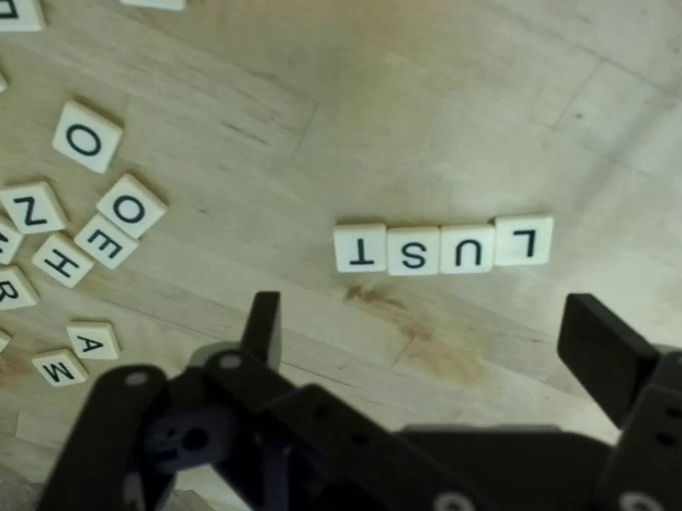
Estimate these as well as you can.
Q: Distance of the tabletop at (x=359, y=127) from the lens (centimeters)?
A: Roughly 16.8 cm from the viewpoint.
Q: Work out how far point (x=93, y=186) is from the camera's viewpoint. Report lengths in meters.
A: Point (x=93, y=186) sits about 0.184 m away.
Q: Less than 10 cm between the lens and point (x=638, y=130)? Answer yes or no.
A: No.
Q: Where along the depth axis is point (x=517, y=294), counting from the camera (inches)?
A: 7.9 in from the camera.
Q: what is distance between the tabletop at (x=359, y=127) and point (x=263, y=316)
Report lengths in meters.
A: 0.070 m or so.
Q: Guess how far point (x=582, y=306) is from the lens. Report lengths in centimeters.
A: 15.1 cm or so.
